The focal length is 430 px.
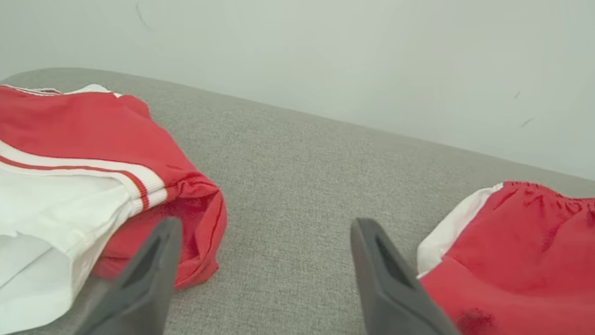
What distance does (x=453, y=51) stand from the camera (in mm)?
588

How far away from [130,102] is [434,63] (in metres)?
0.42

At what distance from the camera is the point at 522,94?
2.018 feet

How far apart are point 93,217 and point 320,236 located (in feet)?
0.46

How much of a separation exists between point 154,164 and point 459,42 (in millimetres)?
491

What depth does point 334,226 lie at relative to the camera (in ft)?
0.92

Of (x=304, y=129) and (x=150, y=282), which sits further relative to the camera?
(x=304, y=129)

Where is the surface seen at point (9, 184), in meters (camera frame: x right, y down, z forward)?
(-0.154, 0.009, 0.214)

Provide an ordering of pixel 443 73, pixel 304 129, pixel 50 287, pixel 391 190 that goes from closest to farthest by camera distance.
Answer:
pixel 50 287, pixel 391 190, pixel 304 129, pixel 443 73

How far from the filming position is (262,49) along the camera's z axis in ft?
1.95

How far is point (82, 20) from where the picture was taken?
0.58 metres

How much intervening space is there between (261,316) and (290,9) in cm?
45.4

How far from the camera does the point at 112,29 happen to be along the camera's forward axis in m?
0.59

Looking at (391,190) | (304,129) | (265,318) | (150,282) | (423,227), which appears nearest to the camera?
(150,282)

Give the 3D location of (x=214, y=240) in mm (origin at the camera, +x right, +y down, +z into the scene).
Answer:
(-41, 36, 209)

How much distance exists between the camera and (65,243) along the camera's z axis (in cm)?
16.6

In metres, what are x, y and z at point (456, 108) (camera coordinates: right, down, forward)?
(0.224, -0.083, 0.630)

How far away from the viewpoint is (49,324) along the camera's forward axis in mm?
185

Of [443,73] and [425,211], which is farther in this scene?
[443,73]

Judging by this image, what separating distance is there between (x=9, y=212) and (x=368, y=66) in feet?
1.64

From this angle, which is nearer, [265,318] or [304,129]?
[265,318]

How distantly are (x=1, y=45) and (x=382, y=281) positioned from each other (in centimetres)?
72.4

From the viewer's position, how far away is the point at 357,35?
58.2 centimetres
